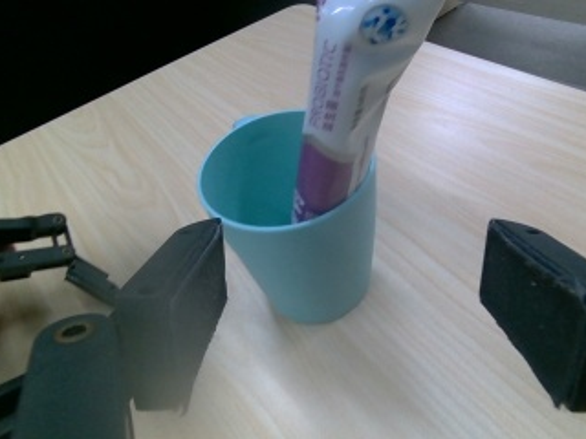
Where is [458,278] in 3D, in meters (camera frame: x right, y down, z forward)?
(0.104, 0.037, 0.242)

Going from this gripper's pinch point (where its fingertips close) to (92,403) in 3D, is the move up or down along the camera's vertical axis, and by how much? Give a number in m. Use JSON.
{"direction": "down", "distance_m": 0.017}

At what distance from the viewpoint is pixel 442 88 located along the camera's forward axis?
37.7 cm

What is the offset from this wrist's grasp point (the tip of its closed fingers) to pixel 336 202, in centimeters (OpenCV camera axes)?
(0.1, -1.3, 4.8)

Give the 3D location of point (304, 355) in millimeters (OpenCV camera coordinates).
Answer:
(7, 79, 231)

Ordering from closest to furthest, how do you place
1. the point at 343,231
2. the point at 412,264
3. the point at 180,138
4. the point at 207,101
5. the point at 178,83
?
the point at 343,231 → the point at 412,264 → the point at 180,138 → the point at 207,101 → the point at 178,83

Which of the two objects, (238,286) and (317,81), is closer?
(317,81)

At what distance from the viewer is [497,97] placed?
0.352 m

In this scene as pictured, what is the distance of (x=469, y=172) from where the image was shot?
299 mm

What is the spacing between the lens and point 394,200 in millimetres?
296

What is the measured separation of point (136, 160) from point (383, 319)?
11.36 inches

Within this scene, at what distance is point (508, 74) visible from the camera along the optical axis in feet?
1.221

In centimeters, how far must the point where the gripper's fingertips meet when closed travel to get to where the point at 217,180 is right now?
11.9

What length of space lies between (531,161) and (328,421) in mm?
239

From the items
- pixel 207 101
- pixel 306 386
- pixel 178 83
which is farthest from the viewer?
pixel 178 83

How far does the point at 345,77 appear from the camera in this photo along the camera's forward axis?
0.112 m

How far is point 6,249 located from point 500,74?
0.431 metres

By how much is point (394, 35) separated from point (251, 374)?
194mm

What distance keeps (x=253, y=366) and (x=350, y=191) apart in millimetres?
129

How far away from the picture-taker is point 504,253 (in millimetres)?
86

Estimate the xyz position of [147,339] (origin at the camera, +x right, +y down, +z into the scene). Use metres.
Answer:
(-0.024, 0.020, 0.068)

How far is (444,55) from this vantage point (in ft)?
1.364

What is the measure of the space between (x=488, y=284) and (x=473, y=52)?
1.837 meters

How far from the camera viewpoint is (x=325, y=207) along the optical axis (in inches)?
6.33

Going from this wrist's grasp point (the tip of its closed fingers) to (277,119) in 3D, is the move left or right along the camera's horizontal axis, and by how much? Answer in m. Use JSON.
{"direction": "left", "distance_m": 0.024}

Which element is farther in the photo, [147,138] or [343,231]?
[147,138]

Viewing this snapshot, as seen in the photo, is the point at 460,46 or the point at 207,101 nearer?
the point at 207,101
